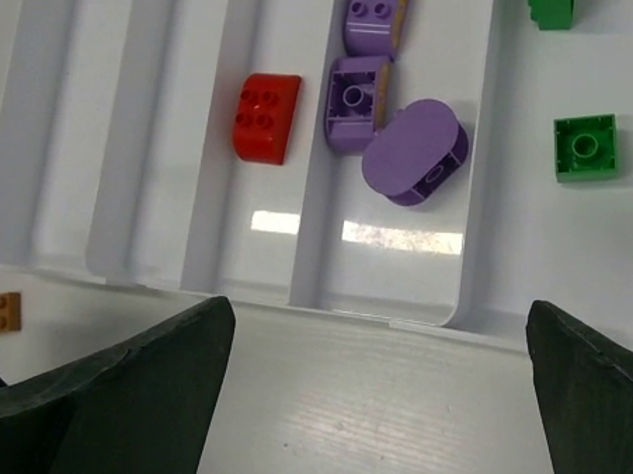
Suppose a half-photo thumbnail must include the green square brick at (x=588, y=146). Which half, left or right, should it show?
right
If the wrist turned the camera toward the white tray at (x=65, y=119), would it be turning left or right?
left
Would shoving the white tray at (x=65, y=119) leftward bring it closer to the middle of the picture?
no
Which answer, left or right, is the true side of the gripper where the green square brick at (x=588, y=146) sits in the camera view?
right
